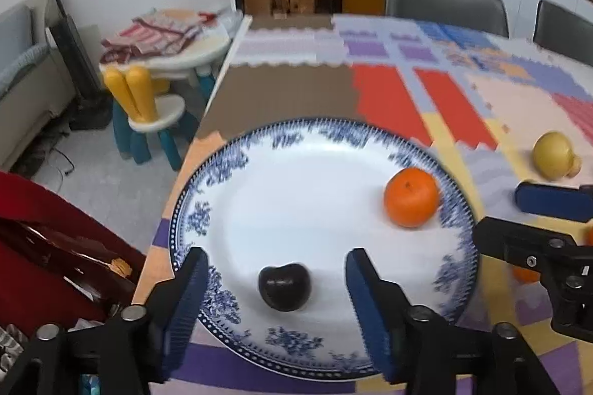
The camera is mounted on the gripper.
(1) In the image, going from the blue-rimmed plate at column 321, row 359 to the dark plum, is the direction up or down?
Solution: Up.
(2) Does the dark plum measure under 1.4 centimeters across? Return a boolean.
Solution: False
